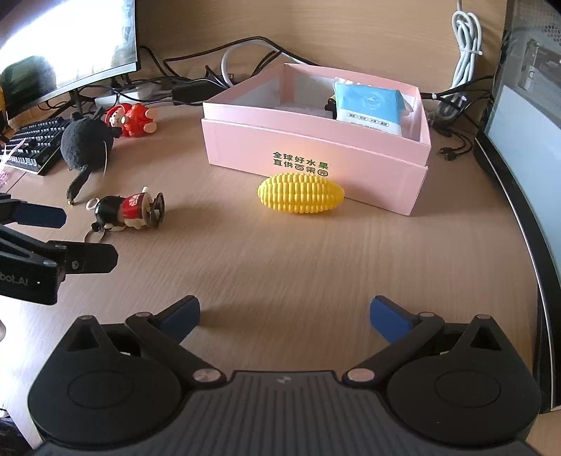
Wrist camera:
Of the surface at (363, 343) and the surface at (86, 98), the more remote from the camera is the surface at (86, 98).
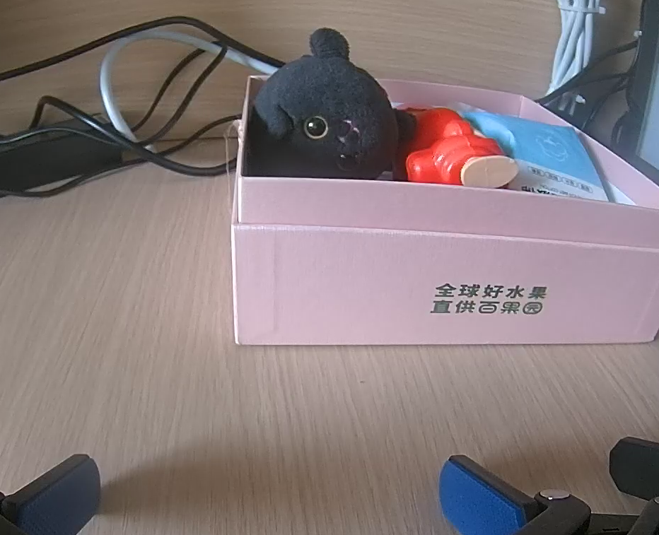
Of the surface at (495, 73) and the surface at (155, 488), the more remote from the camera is the surface at (495, 73).
